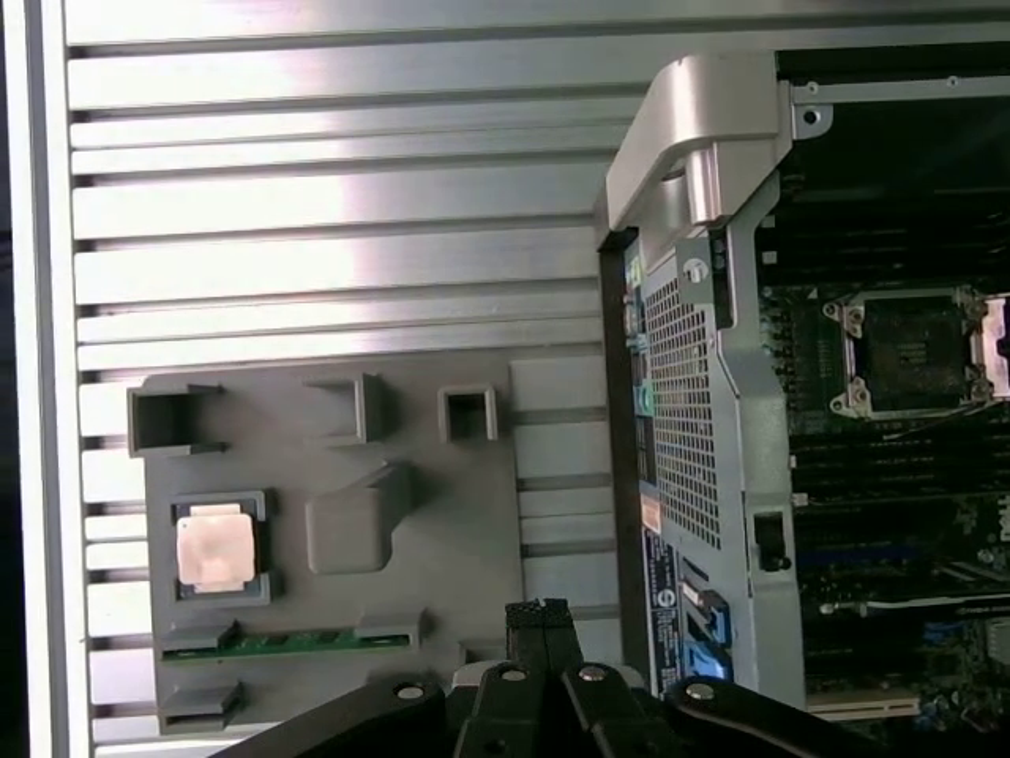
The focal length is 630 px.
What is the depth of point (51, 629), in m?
0.371
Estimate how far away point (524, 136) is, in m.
0.384
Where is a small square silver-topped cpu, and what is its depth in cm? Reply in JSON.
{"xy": [215, 544], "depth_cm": 35.1}
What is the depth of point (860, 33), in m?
0.392
